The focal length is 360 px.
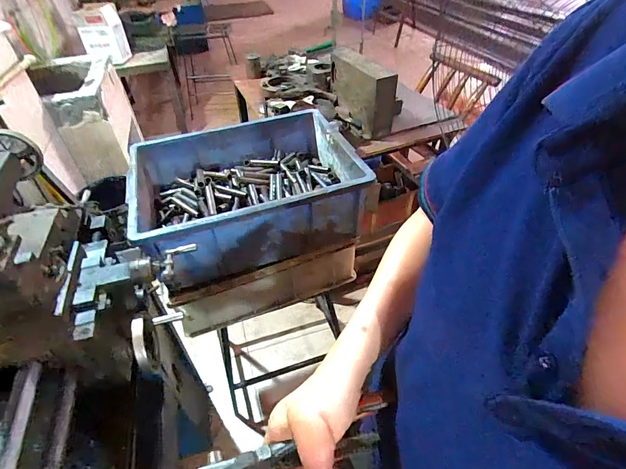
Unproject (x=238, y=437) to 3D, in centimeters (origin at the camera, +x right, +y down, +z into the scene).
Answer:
(-26.3, 71.0, 127.0)

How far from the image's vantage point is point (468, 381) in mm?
235

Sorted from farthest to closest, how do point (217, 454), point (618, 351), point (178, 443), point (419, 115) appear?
point (419, 115) → point (178, 443) → point (217, 454) → point (618, 351)

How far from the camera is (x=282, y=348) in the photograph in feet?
4.82

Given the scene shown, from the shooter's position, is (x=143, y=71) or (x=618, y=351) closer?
(x=618, y=351)

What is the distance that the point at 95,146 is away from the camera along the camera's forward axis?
177.9 centimetres

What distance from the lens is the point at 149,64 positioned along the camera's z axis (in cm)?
231.3

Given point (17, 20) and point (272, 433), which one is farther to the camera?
point (17, 20)

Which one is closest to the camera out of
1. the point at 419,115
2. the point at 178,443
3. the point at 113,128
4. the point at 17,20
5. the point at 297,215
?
the point at 297,215

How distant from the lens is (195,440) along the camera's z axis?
4.068 feet

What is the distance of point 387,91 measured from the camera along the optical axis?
118.9 cm

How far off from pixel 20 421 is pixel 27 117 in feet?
4.43

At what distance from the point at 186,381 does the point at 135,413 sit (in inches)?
7.30

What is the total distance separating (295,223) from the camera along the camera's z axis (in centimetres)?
75.1

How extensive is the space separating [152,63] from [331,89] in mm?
1448

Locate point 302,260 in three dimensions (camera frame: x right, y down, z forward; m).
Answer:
(-0.027, 0.058, 0.834)

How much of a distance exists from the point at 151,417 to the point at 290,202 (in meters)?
0.98

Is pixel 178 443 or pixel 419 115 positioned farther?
pixel 419 115

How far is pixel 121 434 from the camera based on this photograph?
3.715 feet

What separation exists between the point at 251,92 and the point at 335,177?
1113 millimetres

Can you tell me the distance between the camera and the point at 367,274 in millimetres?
1691

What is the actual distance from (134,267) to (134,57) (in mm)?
2352

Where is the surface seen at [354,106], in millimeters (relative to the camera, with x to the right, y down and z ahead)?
(142, -450, 1253)
